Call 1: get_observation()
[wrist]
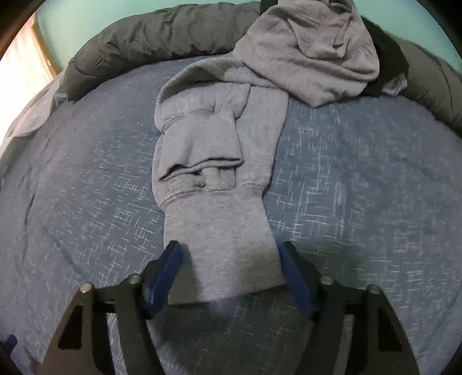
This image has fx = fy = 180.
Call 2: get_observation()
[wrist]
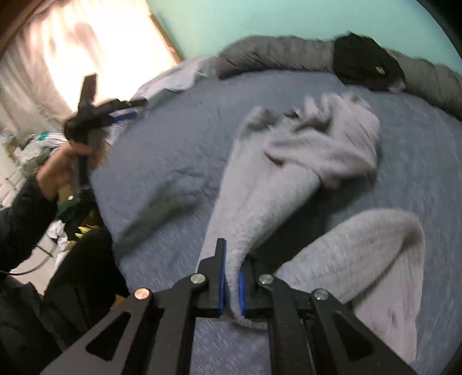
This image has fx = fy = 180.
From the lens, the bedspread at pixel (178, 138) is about 60.3 cm away.
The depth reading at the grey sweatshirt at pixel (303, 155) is 25.6 cm.
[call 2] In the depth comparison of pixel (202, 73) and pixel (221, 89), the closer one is pixel (221, 89).
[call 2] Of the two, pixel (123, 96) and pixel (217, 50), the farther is pixel (123, 96).
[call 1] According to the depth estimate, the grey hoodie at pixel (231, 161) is 15.7 cm from the camera.
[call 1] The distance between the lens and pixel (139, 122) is 23.6 cm.
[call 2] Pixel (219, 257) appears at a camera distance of 9.6 cm.
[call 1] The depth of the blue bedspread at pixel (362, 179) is 14.6 cm.
